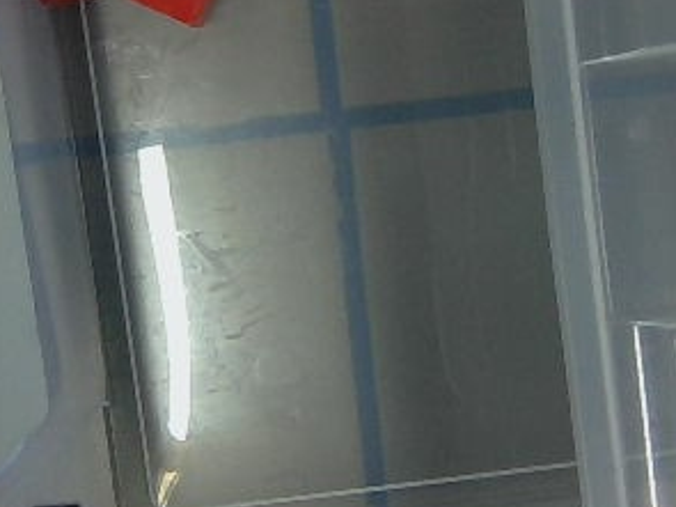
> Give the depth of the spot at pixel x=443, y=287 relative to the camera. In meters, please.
about 0.504 meters
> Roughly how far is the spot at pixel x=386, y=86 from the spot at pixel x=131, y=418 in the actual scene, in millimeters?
about 197 millimeters
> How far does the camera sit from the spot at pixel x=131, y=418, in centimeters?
about 51.2 centimeters
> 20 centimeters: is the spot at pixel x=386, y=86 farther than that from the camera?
yes
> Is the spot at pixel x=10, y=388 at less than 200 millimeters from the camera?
no
